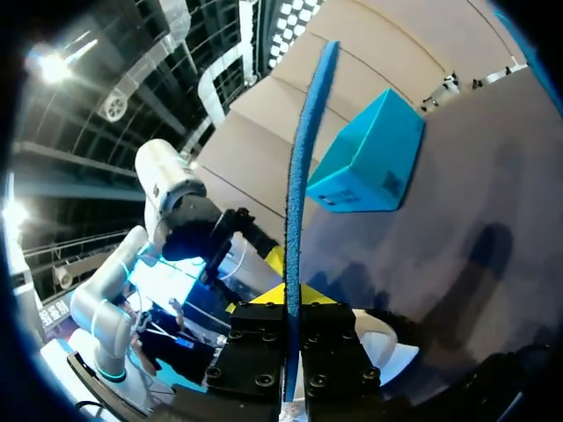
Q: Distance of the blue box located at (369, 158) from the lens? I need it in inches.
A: roughly 12.9 inches
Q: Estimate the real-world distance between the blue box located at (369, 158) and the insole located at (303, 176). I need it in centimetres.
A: roughly 30.5 centimetres
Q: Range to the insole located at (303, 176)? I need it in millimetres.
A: roughly 76 millimetres
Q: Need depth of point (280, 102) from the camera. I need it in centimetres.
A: roughly 177.2 centimetres
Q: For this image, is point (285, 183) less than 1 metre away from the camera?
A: nope
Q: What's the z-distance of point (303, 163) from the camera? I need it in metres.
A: roughly 0.075 metres
